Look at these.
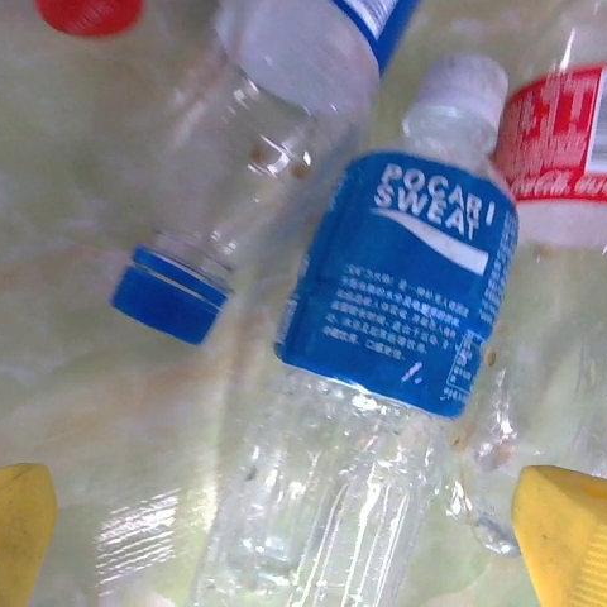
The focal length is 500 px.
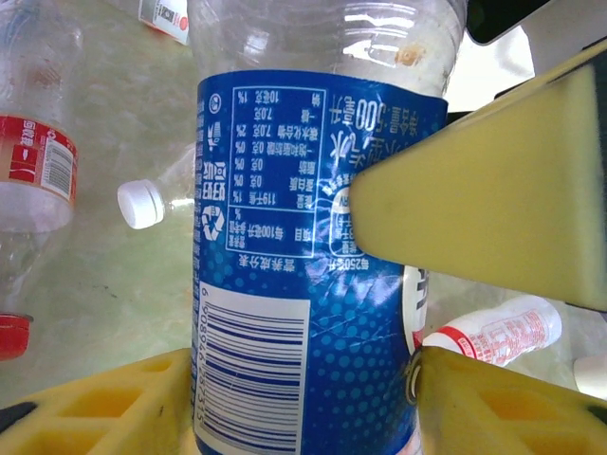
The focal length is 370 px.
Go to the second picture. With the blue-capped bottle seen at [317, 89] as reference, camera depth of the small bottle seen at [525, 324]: farther.
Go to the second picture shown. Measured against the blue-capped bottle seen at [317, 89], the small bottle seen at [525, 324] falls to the right in the image.
